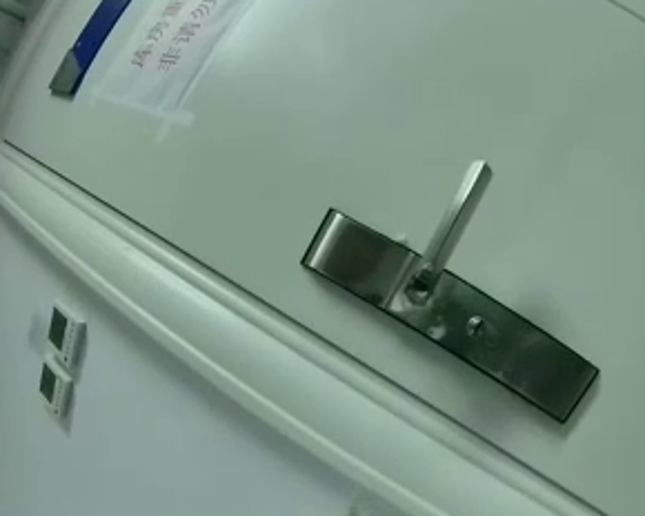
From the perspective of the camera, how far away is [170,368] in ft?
1.348

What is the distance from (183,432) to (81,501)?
35.6cm

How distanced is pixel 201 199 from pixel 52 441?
55.2 centimetres

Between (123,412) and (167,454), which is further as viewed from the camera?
(123,412)

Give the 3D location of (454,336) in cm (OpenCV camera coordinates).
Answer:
(12.8, 7.2, 30.3)

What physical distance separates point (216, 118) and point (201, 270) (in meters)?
0.194

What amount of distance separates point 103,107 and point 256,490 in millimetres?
631

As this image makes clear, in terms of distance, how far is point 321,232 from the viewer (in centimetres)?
36.2

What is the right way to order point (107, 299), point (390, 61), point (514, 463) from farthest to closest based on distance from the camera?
1. point (107, 299)
2. point (390, 61)
3. point (514, 463)

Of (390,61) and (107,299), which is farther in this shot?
(107,299)

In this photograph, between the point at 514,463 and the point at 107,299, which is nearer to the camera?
the point at 514,463

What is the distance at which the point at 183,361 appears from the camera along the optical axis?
405mm

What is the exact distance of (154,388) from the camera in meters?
0.416

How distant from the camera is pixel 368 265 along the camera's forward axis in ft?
1.111

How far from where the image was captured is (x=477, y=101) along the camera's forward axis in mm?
341

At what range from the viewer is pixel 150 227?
1.465 ft

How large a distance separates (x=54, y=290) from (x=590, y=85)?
80.8cm

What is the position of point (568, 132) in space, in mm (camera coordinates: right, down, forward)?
(249, -147, 308)

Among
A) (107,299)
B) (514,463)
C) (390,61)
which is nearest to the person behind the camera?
(514,463)

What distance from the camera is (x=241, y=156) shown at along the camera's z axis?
414 mm

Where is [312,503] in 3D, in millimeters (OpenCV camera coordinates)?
(-17, 288, 327)

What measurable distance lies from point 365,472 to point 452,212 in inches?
10.48

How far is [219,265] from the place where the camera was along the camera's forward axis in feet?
1.324
